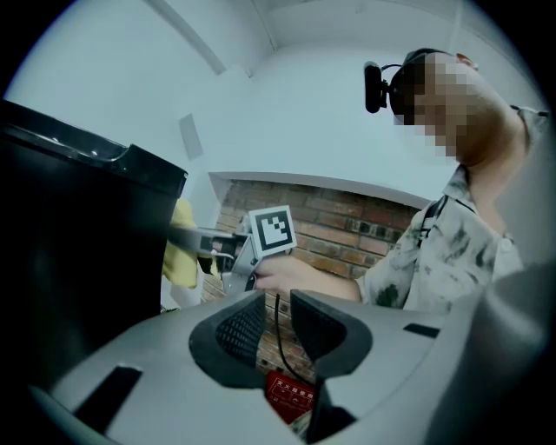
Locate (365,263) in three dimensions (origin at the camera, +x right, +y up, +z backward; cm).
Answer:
(33.7, -15.7, -43.9)

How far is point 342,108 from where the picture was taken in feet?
1.209

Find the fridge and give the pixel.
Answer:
(69, 253)

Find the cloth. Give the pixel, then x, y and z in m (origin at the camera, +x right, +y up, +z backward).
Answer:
[180,253], at (-0.146, -0.046, -0.168)

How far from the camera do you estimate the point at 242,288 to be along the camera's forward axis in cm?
18.7

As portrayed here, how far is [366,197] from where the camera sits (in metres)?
0.471

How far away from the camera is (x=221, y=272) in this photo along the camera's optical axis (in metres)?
0.185

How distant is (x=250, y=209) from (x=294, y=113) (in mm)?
485

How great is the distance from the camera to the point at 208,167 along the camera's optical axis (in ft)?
2.054

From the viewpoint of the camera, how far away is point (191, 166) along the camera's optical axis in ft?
2.117

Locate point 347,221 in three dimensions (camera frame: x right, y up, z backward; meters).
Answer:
(0.281, 0.008, -0.490)

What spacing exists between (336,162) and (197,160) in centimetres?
71.2

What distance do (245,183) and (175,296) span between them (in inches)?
29.95

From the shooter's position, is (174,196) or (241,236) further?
(241,236)

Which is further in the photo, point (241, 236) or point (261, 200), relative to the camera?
point (261, 200)

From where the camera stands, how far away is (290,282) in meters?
0.209

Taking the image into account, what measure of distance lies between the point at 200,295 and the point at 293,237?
0.851 m

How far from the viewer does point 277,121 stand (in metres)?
0.453

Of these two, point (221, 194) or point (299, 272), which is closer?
point (299, 272)
